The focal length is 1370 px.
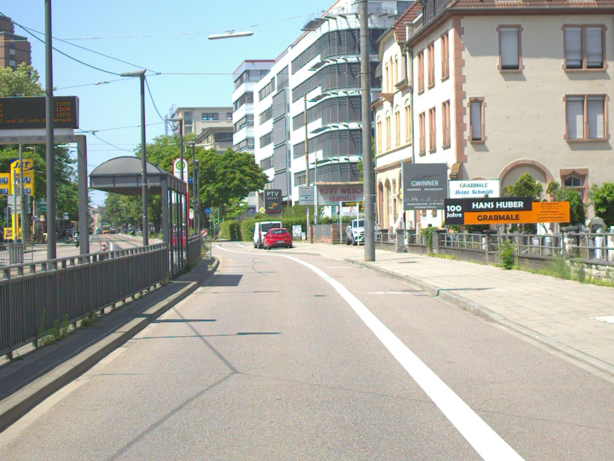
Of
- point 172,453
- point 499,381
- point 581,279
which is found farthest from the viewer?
point 581,279

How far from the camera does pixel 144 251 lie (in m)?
25.7

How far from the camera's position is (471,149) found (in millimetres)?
65089

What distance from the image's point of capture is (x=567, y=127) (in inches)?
2576

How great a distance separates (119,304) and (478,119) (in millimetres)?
45381

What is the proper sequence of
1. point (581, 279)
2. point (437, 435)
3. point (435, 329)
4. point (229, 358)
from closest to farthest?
point (437, 435), point (229, 358), point (435, 329), point (581, 279)

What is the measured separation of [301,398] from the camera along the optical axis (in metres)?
11.7

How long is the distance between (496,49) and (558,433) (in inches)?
2233

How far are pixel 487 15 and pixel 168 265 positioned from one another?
38.4 m

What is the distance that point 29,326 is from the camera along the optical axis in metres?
14.4

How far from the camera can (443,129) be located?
72140 mm

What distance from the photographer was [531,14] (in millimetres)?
65206

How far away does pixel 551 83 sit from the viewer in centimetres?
6536

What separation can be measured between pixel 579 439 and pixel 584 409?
61.4 inches

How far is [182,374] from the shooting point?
45.0 ft

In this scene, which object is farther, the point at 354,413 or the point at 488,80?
the point at 488,80

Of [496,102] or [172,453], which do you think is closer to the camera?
[172,453]

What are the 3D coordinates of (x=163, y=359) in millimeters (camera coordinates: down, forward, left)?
(1412, 15096, 1579)

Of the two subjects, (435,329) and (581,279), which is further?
(581,279)

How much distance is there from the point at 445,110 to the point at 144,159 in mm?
40196

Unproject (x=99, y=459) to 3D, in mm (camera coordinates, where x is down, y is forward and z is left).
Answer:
(1428, 8627, 1304)

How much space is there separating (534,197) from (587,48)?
15.8 metres

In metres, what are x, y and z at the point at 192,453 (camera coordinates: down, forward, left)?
(1.43, 8.86, 0.74)
